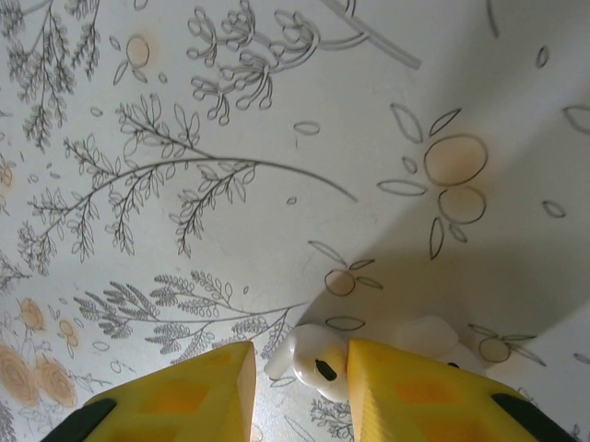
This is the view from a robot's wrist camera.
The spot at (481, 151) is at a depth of 7.5cm.
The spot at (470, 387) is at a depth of 6.6cm.
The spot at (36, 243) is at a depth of 15.7cm.
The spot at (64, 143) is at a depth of 13.1cm.
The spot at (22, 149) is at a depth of 14.3cm.
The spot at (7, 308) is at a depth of 18.5cm.
